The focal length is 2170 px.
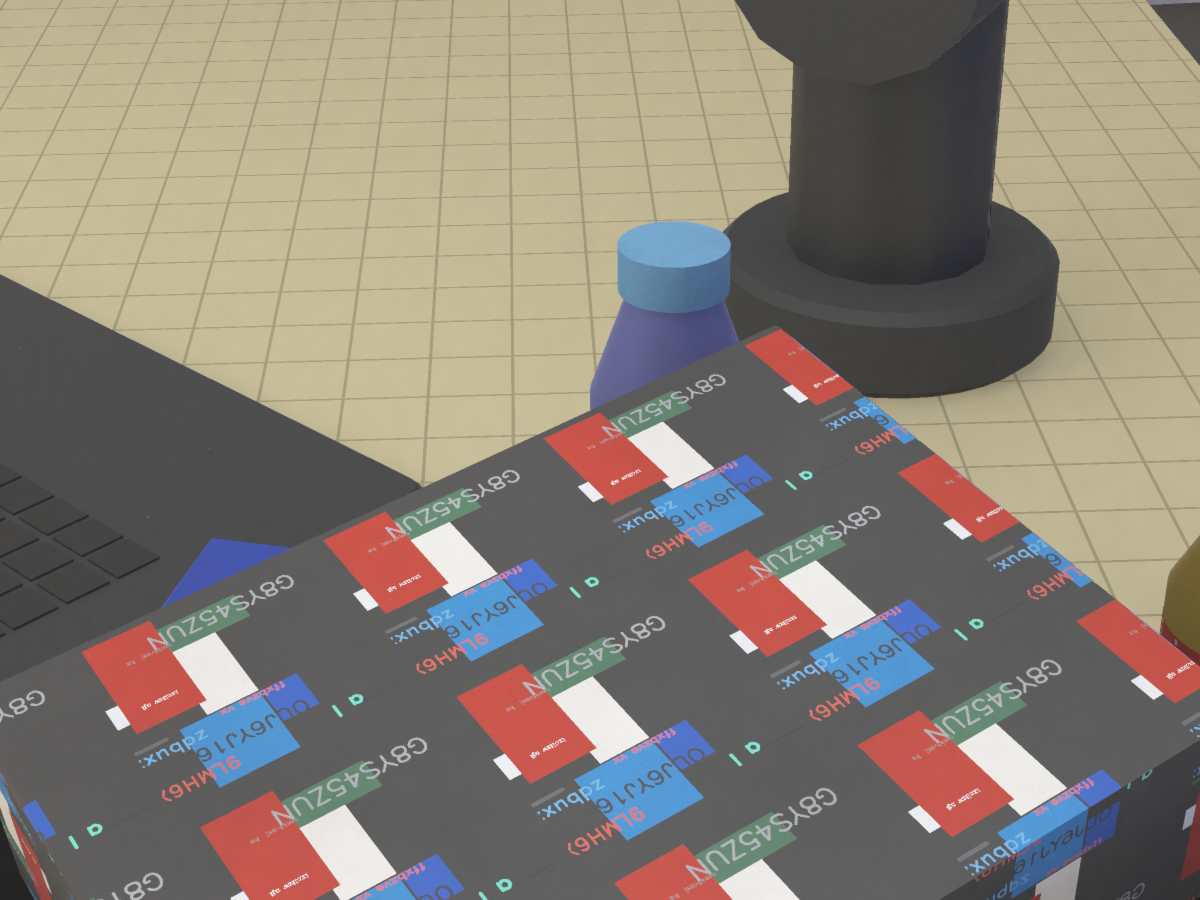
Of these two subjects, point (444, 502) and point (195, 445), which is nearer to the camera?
point (444, 502)

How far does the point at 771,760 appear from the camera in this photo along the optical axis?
425mm

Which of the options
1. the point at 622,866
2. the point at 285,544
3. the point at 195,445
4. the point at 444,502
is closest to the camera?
the point at 622,866

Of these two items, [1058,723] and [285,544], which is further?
[285,544]

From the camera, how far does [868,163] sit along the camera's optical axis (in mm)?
779

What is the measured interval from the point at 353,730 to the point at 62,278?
0.507m

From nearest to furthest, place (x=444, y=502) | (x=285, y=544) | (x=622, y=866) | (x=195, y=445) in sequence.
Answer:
(x=622, y=866) < (x=444, y=502) < (x=285, y=544) < (x=195, y=445)

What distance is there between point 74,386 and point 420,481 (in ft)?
0.454

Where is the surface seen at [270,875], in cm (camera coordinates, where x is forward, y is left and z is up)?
(40.9, 6.2, -8.0)

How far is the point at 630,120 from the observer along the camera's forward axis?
1046mm

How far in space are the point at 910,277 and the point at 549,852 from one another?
16.99 inches

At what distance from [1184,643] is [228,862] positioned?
269 millimetres

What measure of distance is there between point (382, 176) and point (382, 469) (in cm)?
28.9

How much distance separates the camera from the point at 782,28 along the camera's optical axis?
754 mm

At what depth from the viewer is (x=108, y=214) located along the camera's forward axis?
0.953m

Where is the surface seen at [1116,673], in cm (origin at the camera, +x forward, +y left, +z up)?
(43.8, -10.4, -4.5)

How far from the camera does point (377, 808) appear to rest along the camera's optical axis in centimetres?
42.0

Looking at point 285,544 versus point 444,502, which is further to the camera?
point 285,544

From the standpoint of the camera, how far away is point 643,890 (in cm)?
40.2

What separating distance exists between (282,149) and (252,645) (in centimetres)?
59.6

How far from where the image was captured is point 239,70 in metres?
1.113

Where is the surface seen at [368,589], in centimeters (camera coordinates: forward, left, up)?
(46.6, 5.0, -3.0)

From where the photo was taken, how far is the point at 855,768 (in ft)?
1.386
